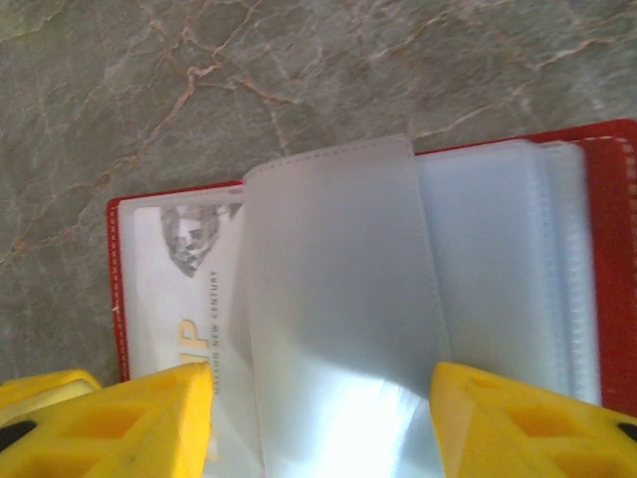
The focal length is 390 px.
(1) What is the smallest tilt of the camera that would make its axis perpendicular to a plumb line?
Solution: 64°
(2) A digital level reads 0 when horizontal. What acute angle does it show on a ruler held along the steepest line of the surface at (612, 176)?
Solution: 12°
